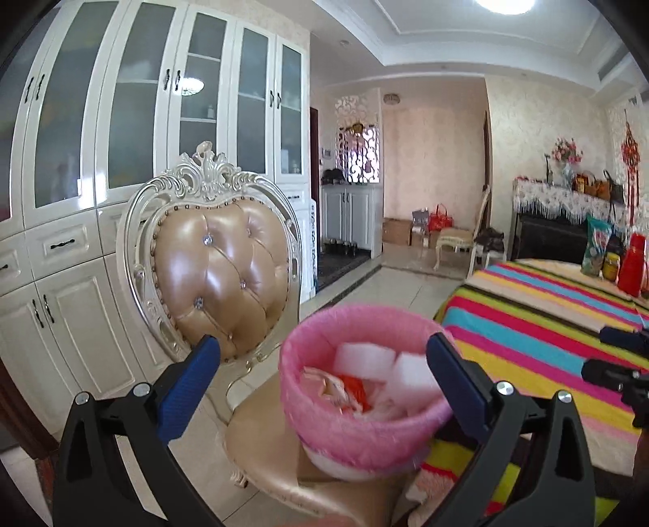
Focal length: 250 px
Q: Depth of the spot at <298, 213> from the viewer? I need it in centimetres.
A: 191.7 centimetres.
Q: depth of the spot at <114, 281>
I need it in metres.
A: 0.852 metres.
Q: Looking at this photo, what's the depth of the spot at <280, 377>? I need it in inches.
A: 10.2 inches.
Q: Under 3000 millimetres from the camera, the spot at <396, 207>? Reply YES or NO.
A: NO.
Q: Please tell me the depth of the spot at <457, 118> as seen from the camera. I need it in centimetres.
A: 313.3 centimetres.
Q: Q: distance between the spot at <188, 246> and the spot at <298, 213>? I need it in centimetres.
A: 151.3 centimetres.
